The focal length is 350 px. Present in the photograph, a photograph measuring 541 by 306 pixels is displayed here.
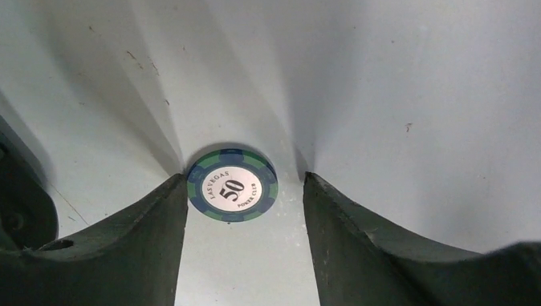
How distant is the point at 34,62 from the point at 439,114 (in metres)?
0.151

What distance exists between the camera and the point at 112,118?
13.0cm

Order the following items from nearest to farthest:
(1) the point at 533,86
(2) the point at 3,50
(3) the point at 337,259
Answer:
(3) the point at 337,259, (2) the point at 3,50, (1) the point at 533,86

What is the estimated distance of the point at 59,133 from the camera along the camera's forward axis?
0.132 metres

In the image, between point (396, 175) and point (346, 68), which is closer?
point (346, 68)

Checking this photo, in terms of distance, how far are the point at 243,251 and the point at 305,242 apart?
32 millimetres

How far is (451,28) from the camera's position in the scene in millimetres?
118

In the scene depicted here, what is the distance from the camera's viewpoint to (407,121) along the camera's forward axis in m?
0.138

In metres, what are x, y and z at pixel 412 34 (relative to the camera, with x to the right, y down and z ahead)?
(0.047, -0.040, 0.118)

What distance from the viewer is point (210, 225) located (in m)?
0.167

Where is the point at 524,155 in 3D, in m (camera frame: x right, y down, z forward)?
(0.106, 0.001, 0.151)

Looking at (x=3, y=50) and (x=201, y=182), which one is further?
(x=201, y=182)

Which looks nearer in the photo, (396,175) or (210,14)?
(210,14)

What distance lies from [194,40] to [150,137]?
0.044 m

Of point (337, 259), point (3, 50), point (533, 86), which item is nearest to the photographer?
point (337, 259)

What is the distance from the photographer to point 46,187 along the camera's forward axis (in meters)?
0.147

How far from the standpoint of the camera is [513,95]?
0.134 metres

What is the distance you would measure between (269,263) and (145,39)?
0.127 meters

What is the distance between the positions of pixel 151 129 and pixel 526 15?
13.6cm

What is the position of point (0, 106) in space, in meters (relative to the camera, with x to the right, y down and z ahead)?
(-0.104, -0.018, 0.124)

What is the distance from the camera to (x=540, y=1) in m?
0.114

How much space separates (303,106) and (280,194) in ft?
0.147

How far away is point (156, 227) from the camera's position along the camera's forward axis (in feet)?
0.310
